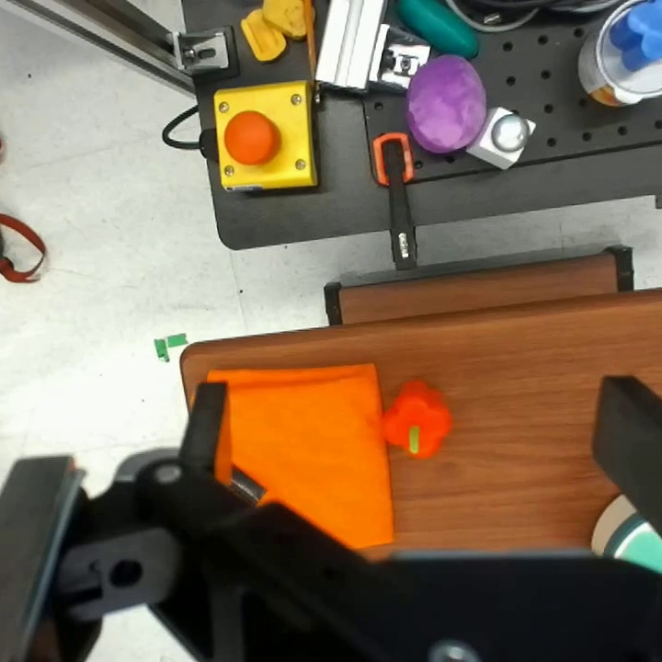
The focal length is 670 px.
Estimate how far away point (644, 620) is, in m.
0.084
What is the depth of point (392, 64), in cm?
52.2
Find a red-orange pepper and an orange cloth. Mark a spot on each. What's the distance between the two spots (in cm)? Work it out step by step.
Red-orange pepper: pixel (416, 421), depth: about 50.0 cm
Orange cloth: pixel (305, 412), depth: about 55.7 cm
Gap across the image: about 8.1 cm
Depth gap = 55.7 - 50.0 = 5.7 cm
Total distance = sqrt(gap across the image^2 + depth gap^2) = sqrt(8.1^2 + 5.7^2) = 9.9 cm
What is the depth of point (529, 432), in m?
0.545
